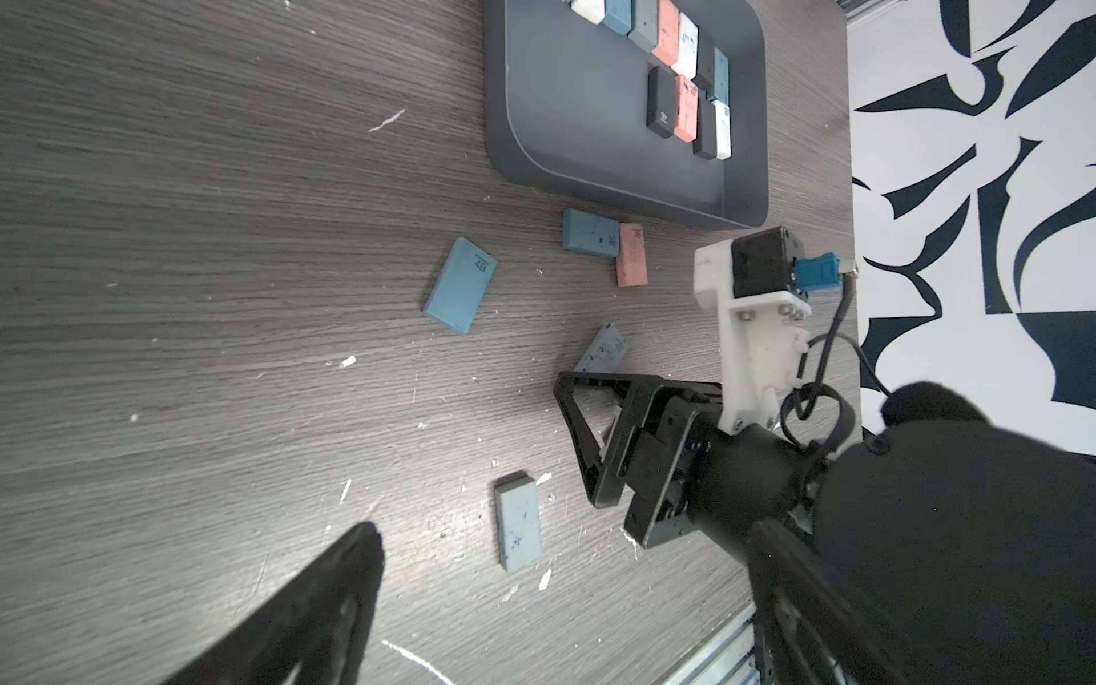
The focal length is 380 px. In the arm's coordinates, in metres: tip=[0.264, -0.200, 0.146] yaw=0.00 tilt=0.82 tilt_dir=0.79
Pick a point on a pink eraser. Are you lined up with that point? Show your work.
Pink eraser: at (633, 255)
Where the gripper would land if it went straight down: (407, 449)
Gap right in the picture ≈ 0.159 m
Gap up in the picture ≈ 0.117 m
Picture right, in the arm's axes = (cos(yaw), sin(yaw)) = (cos(0.00), sin(0.00)) = (1.000, 0.000)
Picture up, in the arm's axes = (-sin(yaw), cos(yaw)) = (0.000, 1.000)
Move = gap right × picture right + gap up × picture up = 0.159 × (1.000, 0.000) + 0.117 × (0.000, 1.000) = (0.159, 0.117) m
Target = tip + move = (0.264, -0.200) + (0.159, 0.117) = (0.423, -0.083) m
Distance to move = √(0.159² + 0.117²) = 0.197 m
Lined up (within 0.02 m)? 0.197 ≥ 0.02, so no
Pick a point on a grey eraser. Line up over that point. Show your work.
Grey eraser: at (515, 495)
Where the gripper would land if it went straight down: (407, 449)
Gap right in the picture ≈ 0.061 m
Gap up in the picture ≈ -0.032 m
Picture right, in the arm's axes = (cos(yaw), sin(yaw)) = (cos(0.00), sin(0.00)) = (1.000, 0.000)
Picture up, in the arm's axes = (-sin(yaw), cos(yaw)) = (0.000, 1.000)
Move = gap right × picture right + gap up × picture up = 0.061 × (1.000, 0.000) + (-0.032) × (0.000, 1.000) = (0.061, -0.032) m
Target = tip + move = (0.264, -0.200) + (0.061, -0.032) = (0.325, -0.232) m
Distance to move = √(0.061² + (-0.032)²) = 0.069 m
Lined up to begin with (within 0.02 m)? 0.069 ≥ 0.02, so no
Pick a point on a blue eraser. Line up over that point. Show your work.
Blue eraser: at (470, 265)
Where the gripper would land if it went straight down: (407, 449)
Gap right in the picture ≈ 0.028 m
Gap up in the picture ≈ 0.093 m
Picture right, in the arm's axes = (cos(yaw), sin(yaw)) = (cos(0.00), sin(0.00)) = (1.000, 0.000)
Picture up, in the arm's axes = (-sin(yaw), cos(yaw)) = (0.000, 1.000)
Move = gap right × picture right + gap up × picture up = 0.028 × (1.000, 0.000) + 0.093 × (0.000, 1.000) = (0.028, 0.093) m
Target = tip + move = (0.264, -0.200) + (0.028, 0.093) = (0.292, -0.107) m
Distance to move = √(0.028² + 0.093²) = 0.097 m
Lined up to begin with (within 0.02 m)? 0.097 ≥ 0.02, so no
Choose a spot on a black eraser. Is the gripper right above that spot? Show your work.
Black eraser: at (660, 79)
Where the gripper would land if it went straight down: (407, 449)
Gap right in the picture ≈ 0.181 m
Gap up in the picture ≈ 0.252 m
Picture right, in the arm's axes = (cos(yaw), sin(yaw)) = (cos(0.00), sin(0.00)) = (1.000, 0.000)
Picture up, in the arm's axes = (-sin(yaw), cos(yaw)) = (0.000, 1.000)
Move = gap right × picture right + gap up × picture up = 0.181 × (1.000, 0.000) + 0.252 × (0.000, 1.000) = (0.181, 0.252) m
Target = tip + move = (0.264, -0.200) + (0.181, 0.252) = (0.445, 0.052) m
Distance to move = √(0.181² + 0.252²) = 0.310 m
Lined up (within 0.02 m)? 0.310 ≥ 0.02, so no
